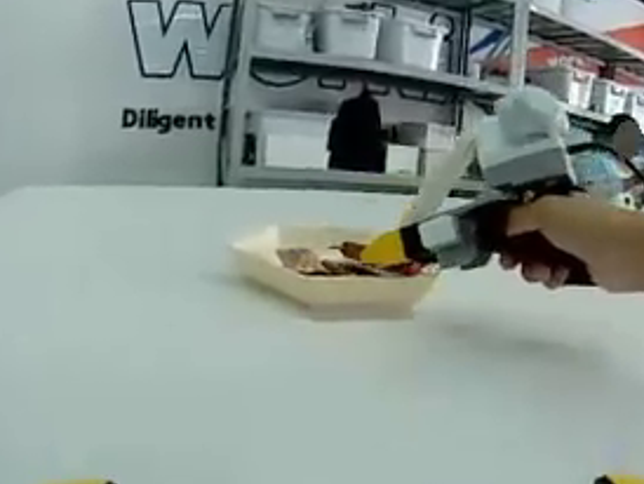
What's the depth to the point at (480,471)? Reply in plain English. The image puts the point at (480,471) at a depth of 0.21 m.
Depth estimate for the point at (142,179), please. Reply in plain English. Seen from the camera, the point at (142,179) lies at a depth of 2.61 m.
Estimate the distance that separates the point at (31,325) and the point at (454,38). Reply in plain English. The segment joining the point at (31,325) and the point at (454,38) has a length of 3.10 m.
From this vantage point, how far off is the point at (128,62)? Reply in plain English. The range from the camera to the point at (128,62) is 2.42 m.
